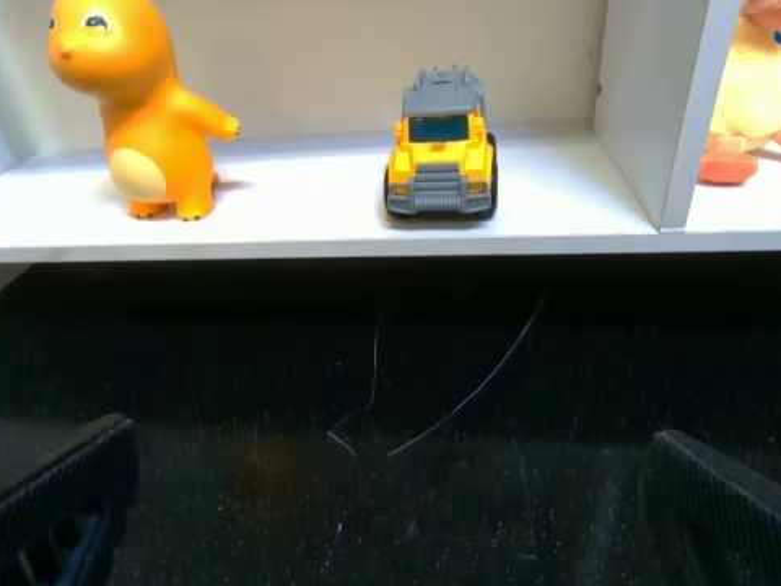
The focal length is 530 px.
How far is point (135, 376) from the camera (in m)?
0.368
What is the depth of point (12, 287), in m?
0.492
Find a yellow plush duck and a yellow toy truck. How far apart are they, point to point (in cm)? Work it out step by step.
Yellow plush duck: at (752, 121), depth ≈ 31.4 cm
Yellow toy truck: at (441, 173), depth ≈ 28.1 cm
Gap across the image ≈ 19.6 cm
Depth gap = 31.4 − 28.1 = 3.3 cm
Distance = √(gap across the image² + depth gap²) = √(19.6² + 3.3²) = 19.9 cm
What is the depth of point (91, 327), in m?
0.423
